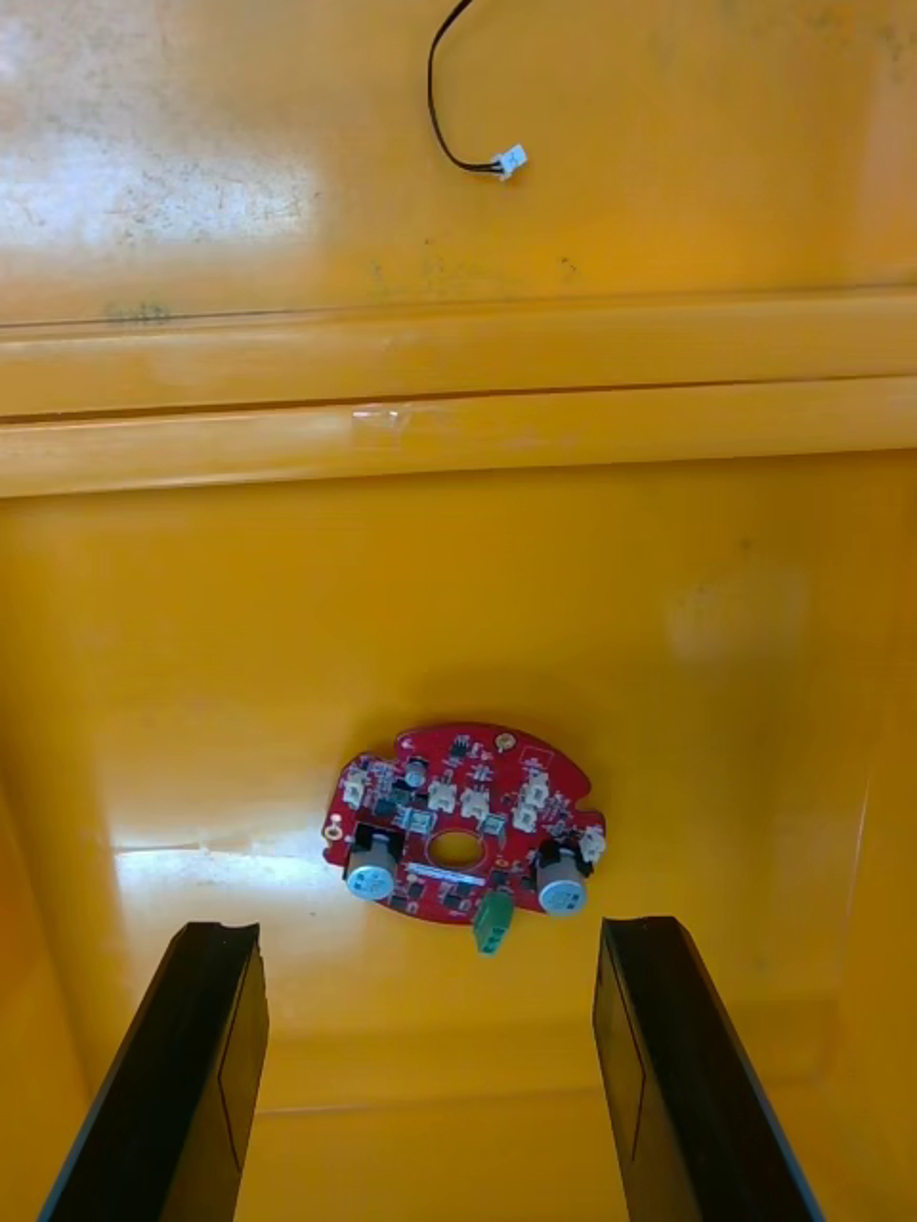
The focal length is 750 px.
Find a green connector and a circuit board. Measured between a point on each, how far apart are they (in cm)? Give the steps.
Green connector: at (495, 913), depth ~ 25.8 cm
Circuit board: at (501, 799), depth ~ 24.4 cm
Gap across the image ~ 4.4 cm
Depth gap = 25.8 - 24.4 = 1.4 cm
Distance = sqrt(gap across the image**2 + depth gap**2) = sqrt(4.4**2 + 1.4**2) = 4.6 cm
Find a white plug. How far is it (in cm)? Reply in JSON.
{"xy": [514, 159], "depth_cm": 19.3}
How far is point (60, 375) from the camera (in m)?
0.149
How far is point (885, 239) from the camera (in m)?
0.205
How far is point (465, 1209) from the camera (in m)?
0.293
